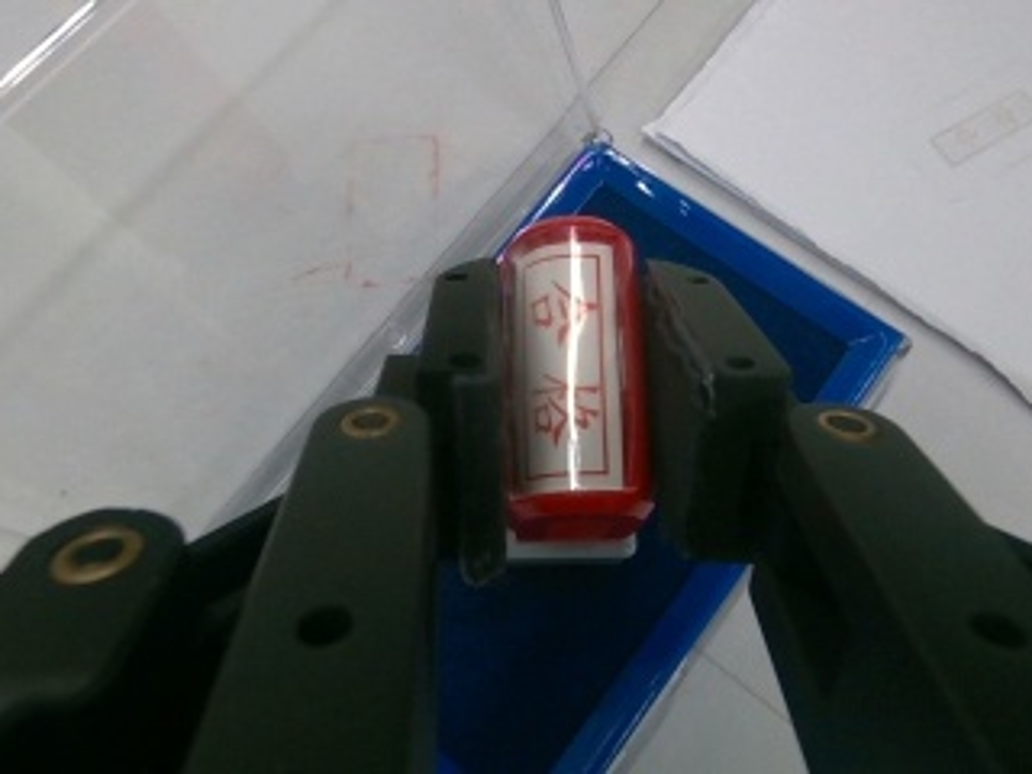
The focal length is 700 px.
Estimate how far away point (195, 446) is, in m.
0.166
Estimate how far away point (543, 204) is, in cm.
16.1
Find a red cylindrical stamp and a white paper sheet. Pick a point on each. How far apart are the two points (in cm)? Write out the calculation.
Red cylindrical stamp: at (572, 285), depth ≈ 10.8 cm
White paper sheet: at (965, 137), depth ≈ 17.6 cm
Gap in the image plane ≈ 11.5 cm
Depth gap = 17.6 − 10.8 = 6.8 cm
Distance = √(gap in the image plane² + depth gap²) = √(11.5² + 6.8²) = 13.4 cm
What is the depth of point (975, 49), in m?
0.183
